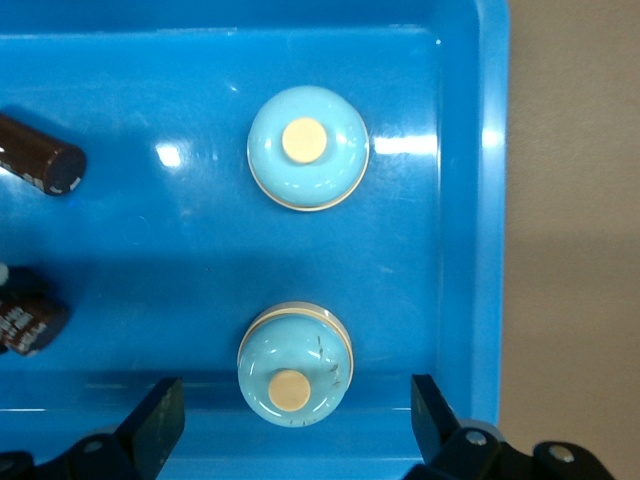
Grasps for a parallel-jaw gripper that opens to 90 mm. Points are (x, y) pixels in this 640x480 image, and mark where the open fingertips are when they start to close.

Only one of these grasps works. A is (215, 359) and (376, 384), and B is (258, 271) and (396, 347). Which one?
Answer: A

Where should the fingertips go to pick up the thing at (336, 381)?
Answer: [[224, 342], [372, 368]]

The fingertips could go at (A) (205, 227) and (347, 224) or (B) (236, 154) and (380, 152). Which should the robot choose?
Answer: B

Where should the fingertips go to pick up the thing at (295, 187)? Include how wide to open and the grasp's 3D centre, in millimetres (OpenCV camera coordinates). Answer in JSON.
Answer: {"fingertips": [[231, 174], [386, 131]], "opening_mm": 83, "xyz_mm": [-7, -46, 200]}

